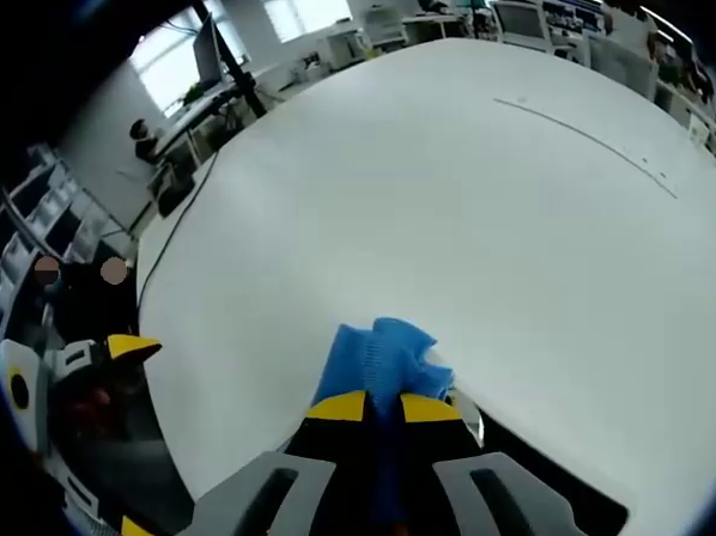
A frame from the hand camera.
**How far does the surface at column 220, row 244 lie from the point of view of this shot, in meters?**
It's 0.260 m away.

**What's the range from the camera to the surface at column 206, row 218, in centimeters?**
Estimated at 31.0 cm.

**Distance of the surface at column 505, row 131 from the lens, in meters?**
About 0.223 m from the camera.

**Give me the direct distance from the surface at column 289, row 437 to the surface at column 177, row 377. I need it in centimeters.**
14.5 cm or so.

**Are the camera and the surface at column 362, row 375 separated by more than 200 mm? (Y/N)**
N

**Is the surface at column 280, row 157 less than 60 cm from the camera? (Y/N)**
Y

